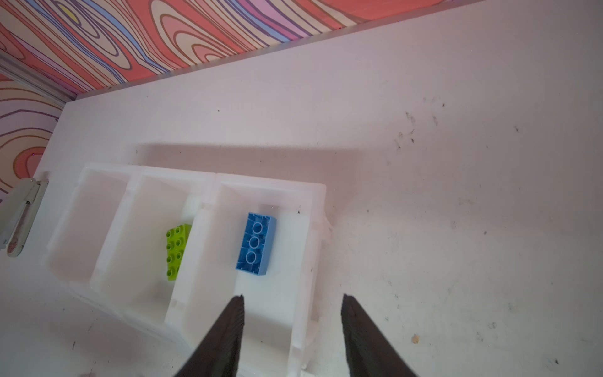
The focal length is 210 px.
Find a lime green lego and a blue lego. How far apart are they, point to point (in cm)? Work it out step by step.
Lime green lego: pixel (176, 236), depth ≈ 28.8 cm
Blue lego: pixel (256, 248), depth ≈ 24.6 cm
Difference in the image plane ≈ 11.5 cm
Depth difference = 28.8 − 24.6 = 4.2 cm
Straight-line distance = √(difference in the image plane² + depth difference²) = √(11.5² + 4.2²) = 12.2 cm
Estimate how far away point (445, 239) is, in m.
0.213
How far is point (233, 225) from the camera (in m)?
0.241
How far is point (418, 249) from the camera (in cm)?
21.8
